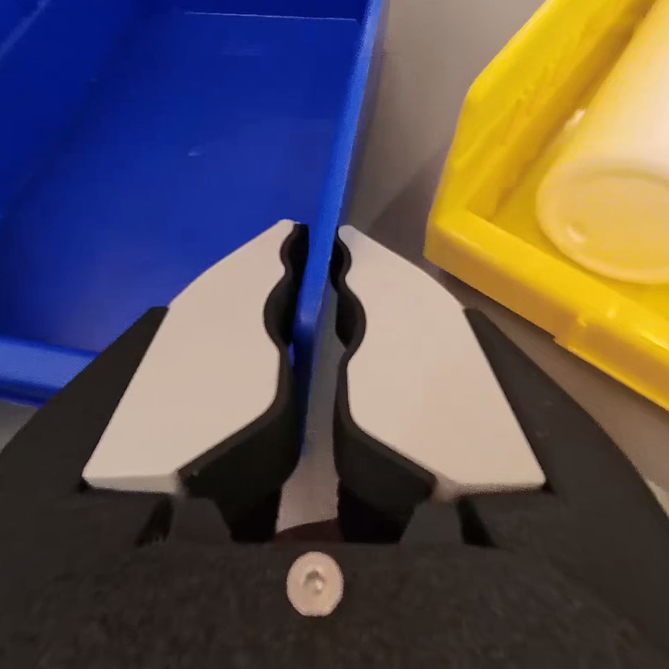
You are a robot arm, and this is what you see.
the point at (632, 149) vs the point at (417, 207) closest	the point at (632, 149)
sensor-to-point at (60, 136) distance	10.1 inches
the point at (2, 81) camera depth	8.5 inches
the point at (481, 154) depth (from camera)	6.6 inches
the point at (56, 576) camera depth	2.2 inches
